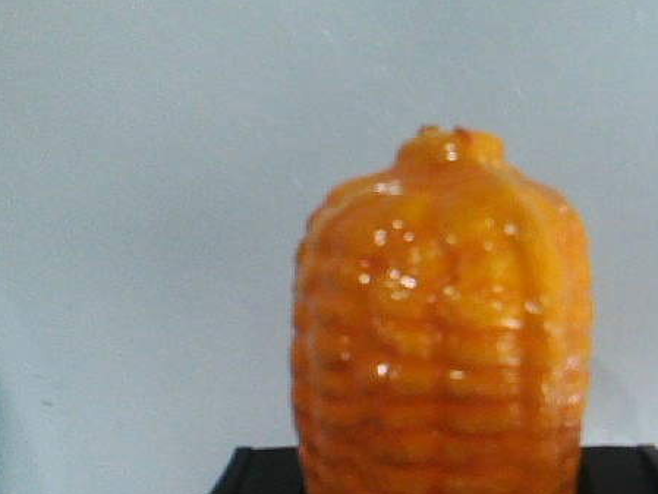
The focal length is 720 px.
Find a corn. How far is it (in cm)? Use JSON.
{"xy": [446, 314], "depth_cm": 8.4}
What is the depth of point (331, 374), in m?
0.089
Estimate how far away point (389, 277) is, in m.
0.085
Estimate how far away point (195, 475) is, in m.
0.190
